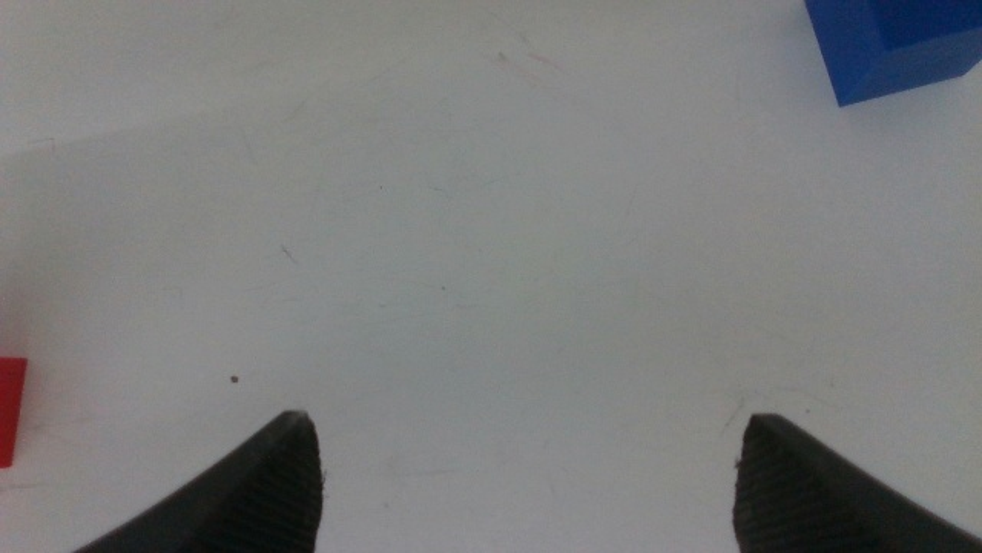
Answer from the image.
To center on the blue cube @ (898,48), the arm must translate right.
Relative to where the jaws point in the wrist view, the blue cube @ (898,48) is 6.4 centimeters up.
